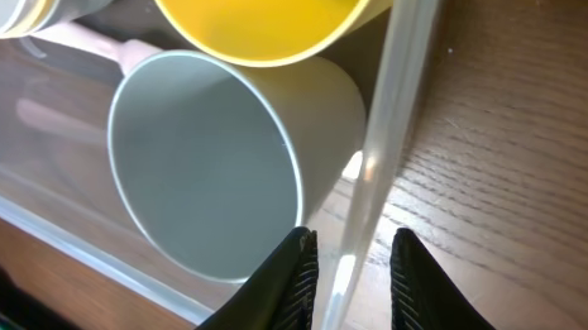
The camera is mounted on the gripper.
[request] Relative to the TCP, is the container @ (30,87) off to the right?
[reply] No.
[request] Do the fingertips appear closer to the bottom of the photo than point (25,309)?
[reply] No.
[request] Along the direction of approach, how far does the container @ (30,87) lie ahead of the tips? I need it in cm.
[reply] Roughly 20.5 centimeters.
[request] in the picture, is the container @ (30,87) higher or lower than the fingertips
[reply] Higher.
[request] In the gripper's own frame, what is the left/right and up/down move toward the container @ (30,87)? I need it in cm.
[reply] Left: 23.5 centimeters, then down: 3.7 centimeters.
